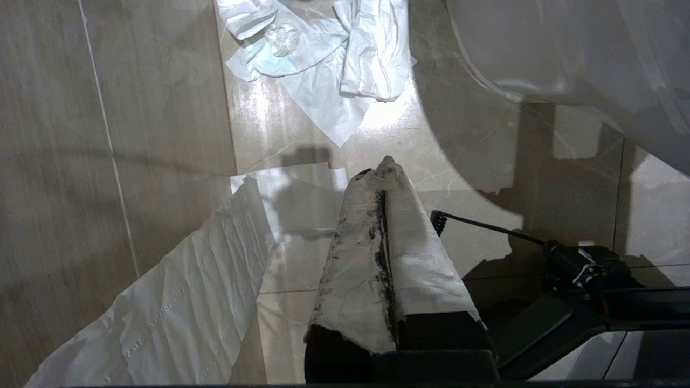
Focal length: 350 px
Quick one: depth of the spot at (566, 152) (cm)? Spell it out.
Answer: fifty-six centimetres
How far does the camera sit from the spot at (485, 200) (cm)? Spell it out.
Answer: fifty-eight centimetres
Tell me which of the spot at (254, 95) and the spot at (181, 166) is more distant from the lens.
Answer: the spot at (254, 95)
